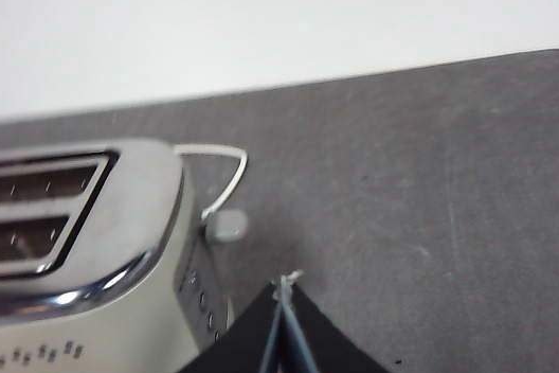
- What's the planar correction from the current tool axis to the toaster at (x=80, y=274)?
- left by 102 millimetres and down by 47 millimetres
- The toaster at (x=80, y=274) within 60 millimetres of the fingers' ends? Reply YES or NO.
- NO
